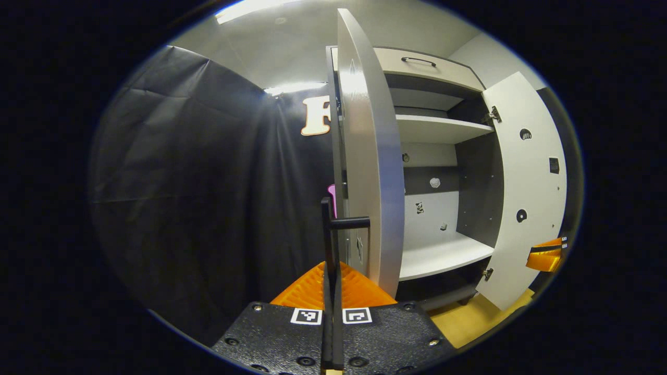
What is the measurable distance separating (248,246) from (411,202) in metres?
0.76

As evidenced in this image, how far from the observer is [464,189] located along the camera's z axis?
1.716ft

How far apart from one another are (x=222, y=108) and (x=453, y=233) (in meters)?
1.14

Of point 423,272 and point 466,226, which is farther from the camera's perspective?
point 466,226

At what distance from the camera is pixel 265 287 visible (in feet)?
2.31

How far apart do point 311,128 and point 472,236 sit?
40.89 inches

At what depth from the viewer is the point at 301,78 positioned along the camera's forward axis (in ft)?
3.08

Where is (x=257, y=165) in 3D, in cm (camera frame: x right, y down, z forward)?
(-38.4, -13.9, 77.2)

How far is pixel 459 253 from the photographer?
15.12 inches

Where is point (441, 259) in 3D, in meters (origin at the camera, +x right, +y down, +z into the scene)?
(0.324, 0.236, 0.380)

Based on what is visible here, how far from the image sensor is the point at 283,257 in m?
0.84

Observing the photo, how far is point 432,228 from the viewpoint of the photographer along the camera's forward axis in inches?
23.21

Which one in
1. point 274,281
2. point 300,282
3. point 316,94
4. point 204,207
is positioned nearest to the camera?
point 300,282

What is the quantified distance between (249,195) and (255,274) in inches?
18.07

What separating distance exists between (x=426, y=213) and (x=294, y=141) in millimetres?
835

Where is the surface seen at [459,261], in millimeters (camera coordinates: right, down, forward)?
(365, 233, 335)

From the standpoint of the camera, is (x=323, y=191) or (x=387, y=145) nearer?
(x=387, y=145)

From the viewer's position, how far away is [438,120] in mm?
307

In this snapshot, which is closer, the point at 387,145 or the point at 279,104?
the point at 387,145

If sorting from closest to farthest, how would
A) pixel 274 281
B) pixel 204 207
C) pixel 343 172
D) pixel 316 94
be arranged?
1. pixel 343 172
2. pixel 204 207
3. pixel 274 281
4. pixel 316 94

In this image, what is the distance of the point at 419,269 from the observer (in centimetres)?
35.1

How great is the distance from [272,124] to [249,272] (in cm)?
93.3

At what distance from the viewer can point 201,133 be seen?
1.327 ft
